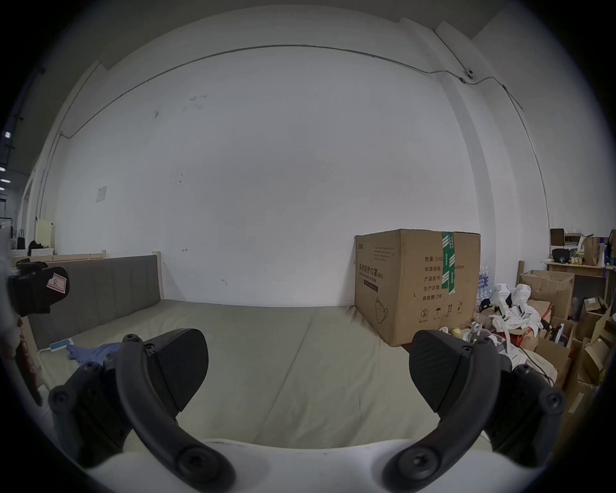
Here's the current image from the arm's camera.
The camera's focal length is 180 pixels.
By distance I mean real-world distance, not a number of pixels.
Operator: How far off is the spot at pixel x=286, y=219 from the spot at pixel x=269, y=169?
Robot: Just about 15.3 in.
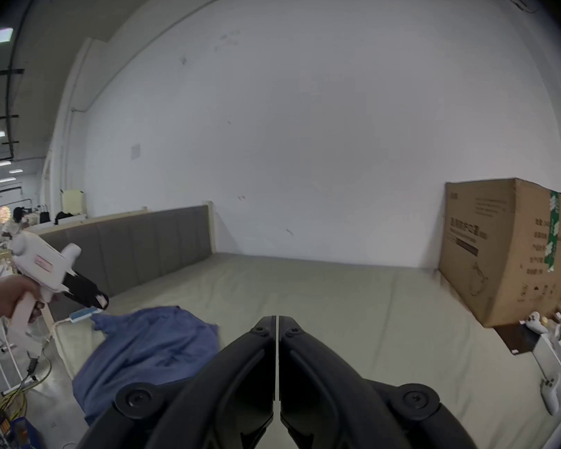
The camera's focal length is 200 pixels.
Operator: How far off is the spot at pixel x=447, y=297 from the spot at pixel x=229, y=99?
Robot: Just about 67.5 in.
